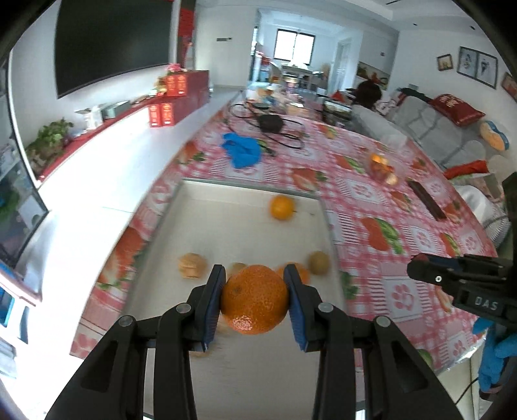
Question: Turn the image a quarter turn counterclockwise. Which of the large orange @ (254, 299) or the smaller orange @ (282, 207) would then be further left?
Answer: the smaller orange

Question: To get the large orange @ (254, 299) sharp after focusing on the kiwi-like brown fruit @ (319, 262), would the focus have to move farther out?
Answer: no

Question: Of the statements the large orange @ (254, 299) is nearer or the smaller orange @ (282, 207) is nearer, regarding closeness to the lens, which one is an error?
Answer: the smaller orange is nearer

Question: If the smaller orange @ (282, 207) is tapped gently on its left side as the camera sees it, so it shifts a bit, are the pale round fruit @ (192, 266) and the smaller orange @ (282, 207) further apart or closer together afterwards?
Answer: further apart

